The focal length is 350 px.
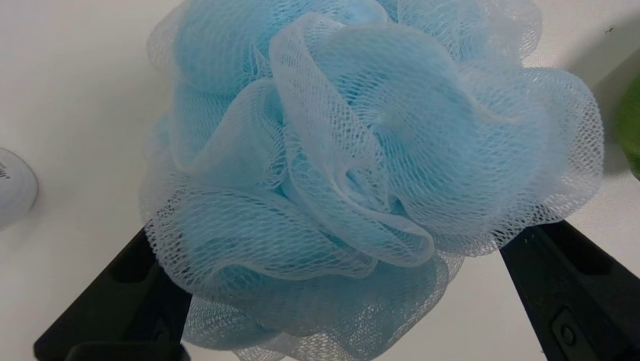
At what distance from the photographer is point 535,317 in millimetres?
87

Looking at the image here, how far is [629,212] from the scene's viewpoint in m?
0.20

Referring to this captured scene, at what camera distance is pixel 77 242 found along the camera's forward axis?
0.20 m

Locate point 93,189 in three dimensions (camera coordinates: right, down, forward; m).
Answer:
(-0.128, 0.005, 0.193)

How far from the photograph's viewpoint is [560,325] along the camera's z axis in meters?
0.08

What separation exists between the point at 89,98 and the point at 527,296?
214mm

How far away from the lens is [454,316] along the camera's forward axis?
19.7cm

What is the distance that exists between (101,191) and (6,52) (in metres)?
0.09

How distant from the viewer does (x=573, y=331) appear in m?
0.07

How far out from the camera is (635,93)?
156 millimetres

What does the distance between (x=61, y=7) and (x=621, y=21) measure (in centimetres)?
27.4

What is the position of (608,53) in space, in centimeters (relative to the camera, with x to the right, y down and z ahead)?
(13.9, -6.1, 16.6)

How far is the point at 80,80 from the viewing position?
0.18 m

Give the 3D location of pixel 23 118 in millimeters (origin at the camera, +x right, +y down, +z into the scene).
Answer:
(-162, -34, 187)

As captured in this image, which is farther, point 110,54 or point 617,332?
point 110,54

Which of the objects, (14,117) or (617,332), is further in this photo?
(14,117)

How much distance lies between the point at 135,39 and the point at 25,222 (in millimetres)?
126

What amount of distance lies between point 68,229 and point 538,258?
0.23 metres

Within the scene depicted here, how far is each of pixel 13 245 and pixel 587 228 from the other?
34.1 centimetres

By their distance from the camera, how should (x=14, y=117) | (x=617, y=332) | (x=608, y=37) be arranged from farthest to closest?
(x=14, y=117) > (x=608, y=37) > (x=617, y=332)

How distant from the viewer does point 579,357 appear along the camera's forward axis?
0.236 feet

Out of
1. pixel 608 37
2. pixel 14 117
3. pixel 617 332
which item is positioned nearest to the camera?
pixel 617 332

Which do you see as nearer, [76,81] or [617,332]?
[617,332]
